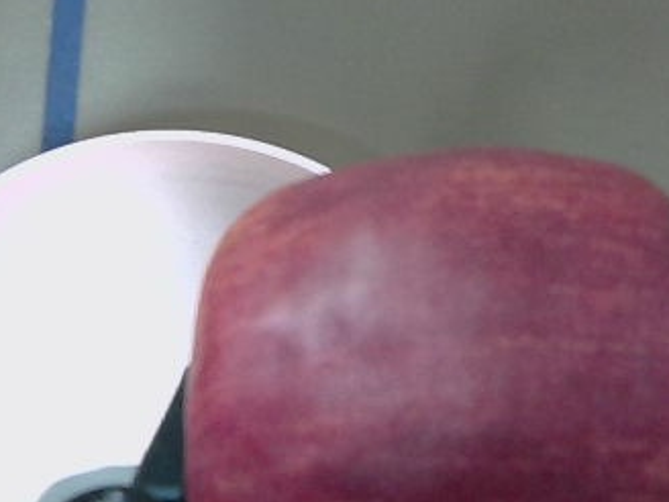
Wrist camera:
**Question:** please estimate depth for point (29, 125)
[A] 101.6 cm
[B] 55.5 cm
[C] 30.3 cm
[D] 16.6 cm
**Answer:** [C]

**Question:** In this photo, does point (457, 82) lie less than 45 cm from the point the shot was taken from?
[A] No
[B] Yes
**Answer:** [B]

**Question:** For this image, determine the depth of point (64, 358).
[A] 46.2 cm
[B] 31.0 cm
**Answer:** [B]

